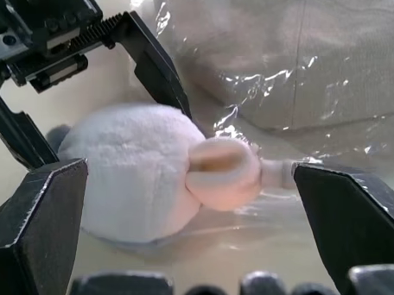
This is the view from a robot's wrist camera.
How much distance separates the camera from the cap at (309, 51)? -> That's 0.213 meters.
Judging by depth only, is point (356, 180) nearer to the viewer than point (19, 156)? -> yes
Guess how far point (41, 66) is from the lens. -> Point (41, 66) sits about 0.160 meters away.
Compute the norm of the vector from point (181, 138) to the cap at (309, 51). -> Close to 0.107 meters.
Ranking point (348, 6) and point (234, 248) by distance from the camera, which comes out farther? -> Point (348, 6), by depth.
